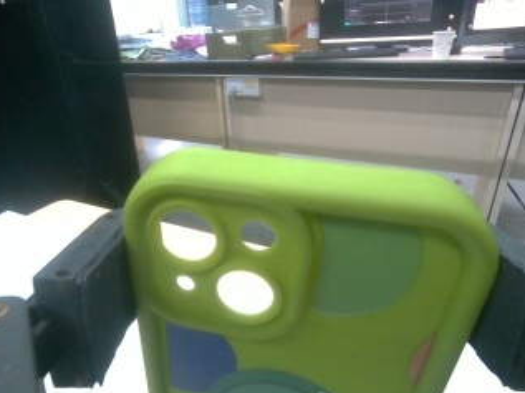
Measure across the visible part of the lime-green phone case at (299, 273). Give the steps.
Actual size ≈ 7.7 cm
Edge pixels: (133, 273), (494, 273)
Size in pixels = 494 - 133 = 361 px
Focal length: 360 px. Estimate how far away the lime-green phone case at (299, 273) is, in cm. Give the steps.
Depth = focal length * actual size / size in pixels = 360 * 7.7 / 361 = 7.7 cm
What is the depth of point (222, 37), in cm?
172.8
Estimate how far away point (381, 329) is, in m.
0.080
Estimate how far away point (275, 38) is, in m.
1.775
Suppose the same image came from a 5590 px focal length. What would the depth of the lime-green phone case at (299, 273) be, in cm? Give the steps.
Depth = focal length * actual size / size in pixels = 5590 * 7.7 / 361 = 119.2 cm
